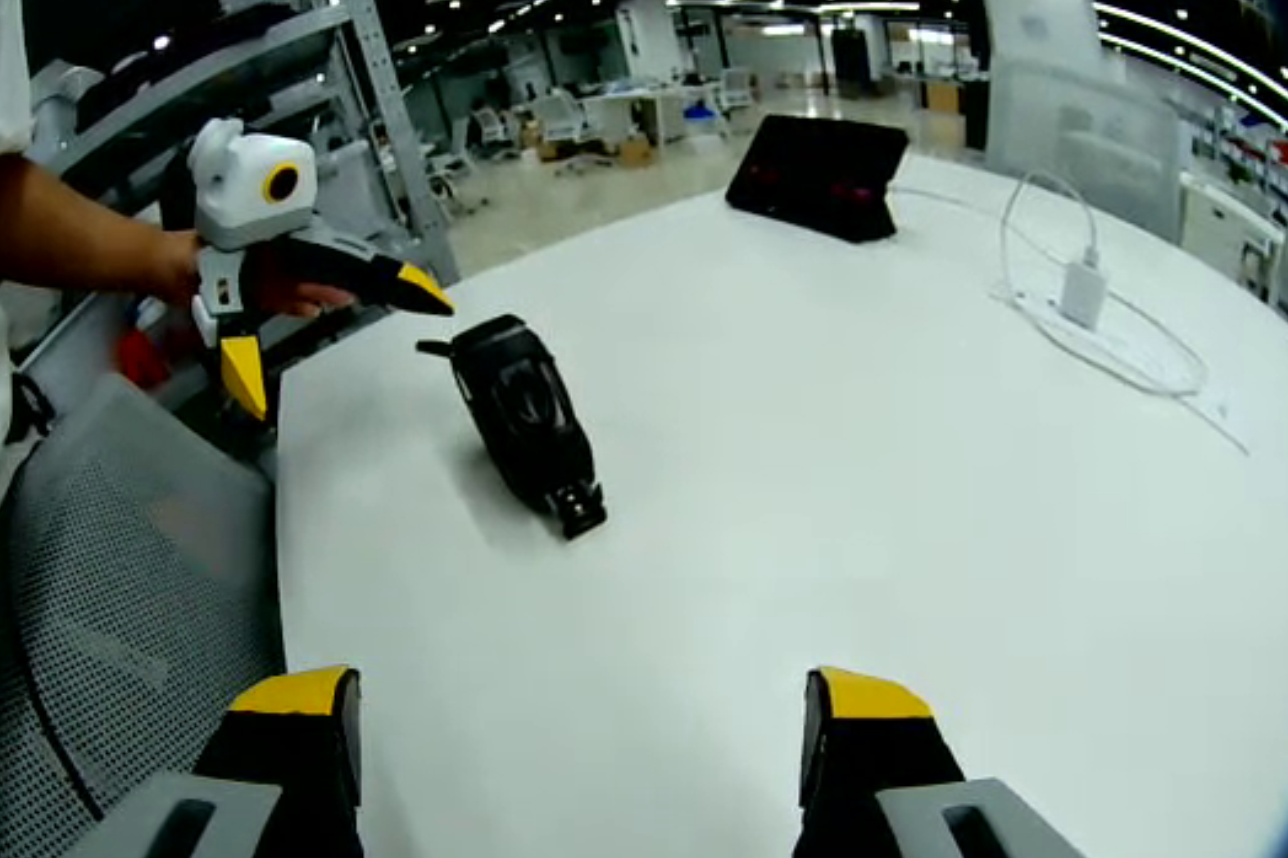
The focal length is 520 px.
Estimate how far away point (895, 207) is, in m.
0.517
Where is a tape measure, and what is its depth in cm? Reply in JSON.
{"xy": [524, 414], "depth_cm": 24.2}
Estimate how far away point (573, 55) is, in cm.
489.3
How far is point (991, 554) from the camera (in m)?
0.176
